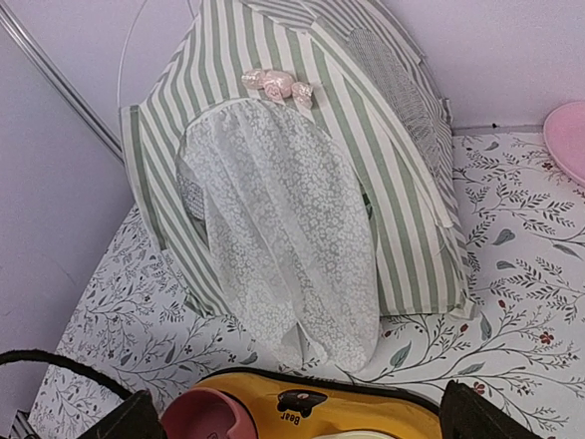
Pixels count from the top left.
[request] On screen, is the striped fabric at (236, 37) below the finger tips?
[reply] no
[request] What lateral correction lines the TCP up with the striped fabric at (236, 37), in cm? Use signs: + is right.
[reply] -5.0
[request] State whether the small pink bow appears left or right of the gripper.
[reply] left
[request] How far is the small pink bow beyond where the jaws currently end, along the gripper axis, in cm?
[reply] 18.5
